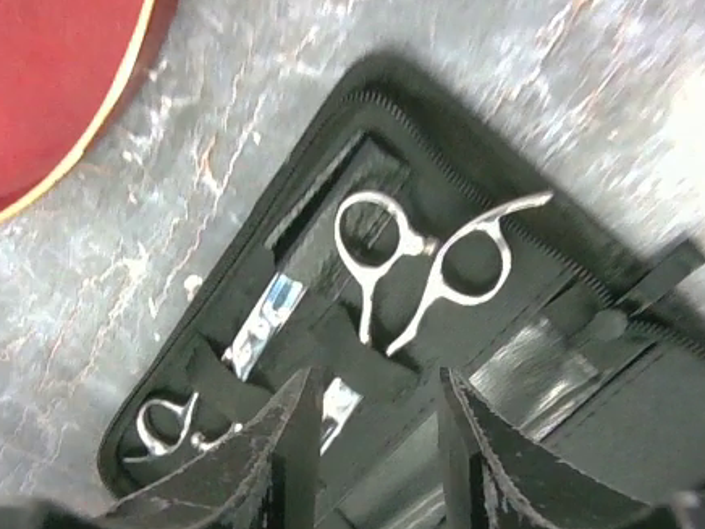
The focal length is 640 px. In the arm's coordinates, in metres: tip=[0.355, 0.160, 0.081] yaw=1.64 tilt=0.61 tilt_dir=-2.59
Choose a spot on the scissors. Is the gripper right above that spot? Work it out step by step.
Scissors: at (338, 400)
Where the gripper would land: (441, 300)
Offset right in the image ≈ -0.037 m
Offset up in the image ≈ -0.042 m
Image right, in the arm's axes = (cos(yaw), sin(yaw)) = (cos(1.64), sin(1.64)) = (-0.069, 0.998)
Image up, in the arm's axes = (-sin(yaw), cos(yaw)) = (-0.998, -0.069)
Move = offset right · image right + offset up · image up = -0.037 · (-0.069, 0.998) + (-0.042) · (-0.998, -0.069) = (0.044, -0.034) m
Target = tip + move = (0.355, 0.160) + (0.044, -0.034) = (0.399, 0.126) m
Length of the move = √(0.044² + (-0.034)²) = 0.056 m
Lined up (within 0.02 m)? 0.056 ≥ 0.02, so no
